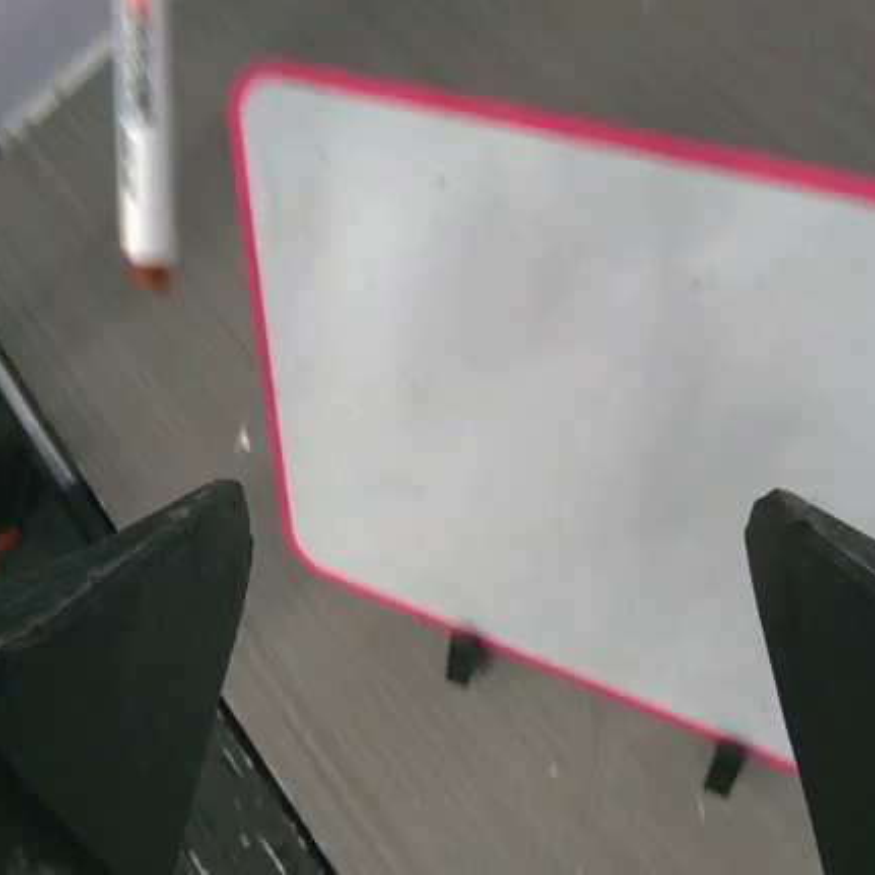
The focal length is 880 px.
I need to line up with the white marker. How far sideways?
7.4 centimeters to the left.
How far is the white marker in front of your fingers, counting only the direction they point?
9.8 centimeters.
